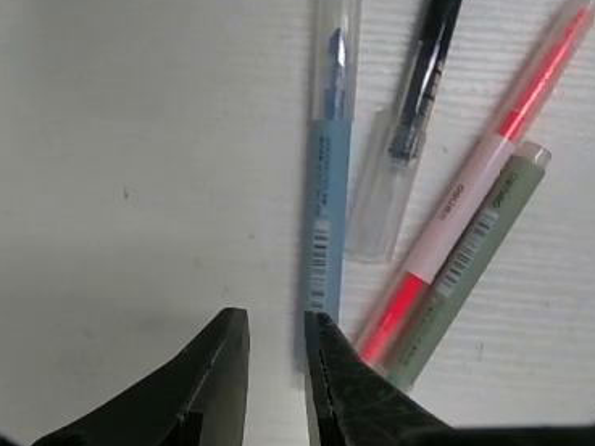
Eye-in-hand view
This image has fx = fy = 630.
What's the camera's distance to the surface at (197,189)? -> 0.190 metres.
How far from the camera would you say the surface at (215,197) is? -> 0.190 metres.
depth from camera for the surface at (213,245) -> 0.191 metres.
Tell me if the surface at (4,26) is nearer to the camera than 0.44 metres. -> Yes.
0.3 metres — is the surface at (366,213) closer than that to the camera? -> Yes.
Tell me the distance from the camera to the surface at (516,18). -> 0.192 metres.
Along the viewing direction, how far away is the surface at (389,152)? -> 0.190 metres.
